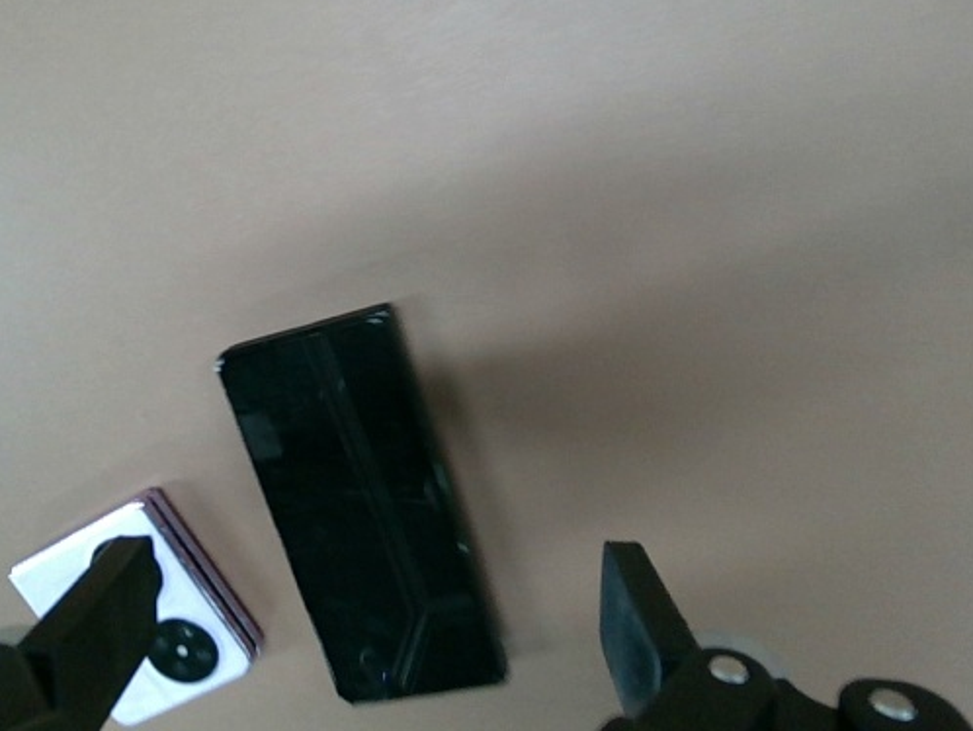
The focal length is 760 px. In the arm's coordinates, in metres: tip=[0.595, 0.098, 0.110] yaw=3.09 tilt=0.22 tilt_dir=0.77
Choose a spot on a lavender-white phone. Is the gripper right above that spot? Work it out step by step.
Lavender-white phone: pixel (178, 585)
Spot straight below the gripper: (449, 357)
Gap right in the picture ≈ -0.108 m
Gap up in the picture ≈ -0.094 m
Picture right, in the arm's axes = (cos(yaw), sin(yaw)) = (cos(3.09), sin(3.09)) = (-0.999, 0.052)
Picture up, in the arm's axes = (-sin(yaw), cos(yaw)) = (-0.052, -0.999)
Move = gap right · picture right + gap up · picture up = -0.108 · (-0.999, 0.052) + (-0.094) · (-0.052, -0.999) = (0.113, 0.088) m
Goal = tip + move = (0.595, 0.098) + (0.113, 0.088) = (0.708, 0.186) m
Length of the move = √(0.113² + 0.088²) = 0.143 m
Lined up (within 0.02 m)? 0.143 ≥ 0.02, so no
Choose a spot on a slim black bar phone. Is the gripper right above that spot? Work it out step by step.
Slim black bar phone: pixel (366, 526)
Spot straight below the gripper: (449, 357)
Gap right in the picture ≈ -0.032 m
Gap up in the picture ≈ -0.065 m
Picture right, in the arm's axes = (cos(yaw), sin(yaw)) = (cos(3.09), sin(3.09)) = (-0.999, 0.052)
Picture up, in the arm's axes = (-sin(yaw), cos(yaw)) = (-0.052, -0.999)
Move = gap right · picture right + gap up · picture up = -0.032 · (-0.999, 0.052) + (-0.065) · (-0.052, -0.999) = (0.035, 0.063) m
Goal = tip + move = (0.595, 0.098) + (0.035, 0.063) = (0.630, 0.161) m
Length of the move = √(0.035² + 0.063²) = 0.072 m
Lined up (within 0.02 m)? 0.072 ≥ 0.02, so no
